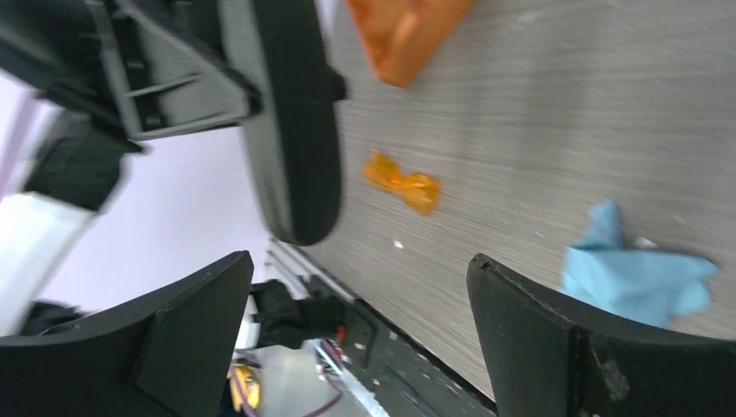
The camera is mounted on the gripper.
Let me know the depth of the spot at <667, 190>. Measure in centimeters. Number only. 27.0
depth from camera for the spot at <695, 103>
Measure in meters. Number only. 0.261
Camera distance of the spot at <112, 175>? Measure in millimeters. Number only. 294
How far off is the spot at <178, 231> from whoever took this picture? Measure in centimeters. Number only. 73.5
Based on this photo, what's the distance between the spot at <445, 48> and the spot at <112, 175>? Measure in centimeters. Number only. 38.6
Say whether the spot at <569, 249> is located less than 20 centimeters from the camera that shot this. No
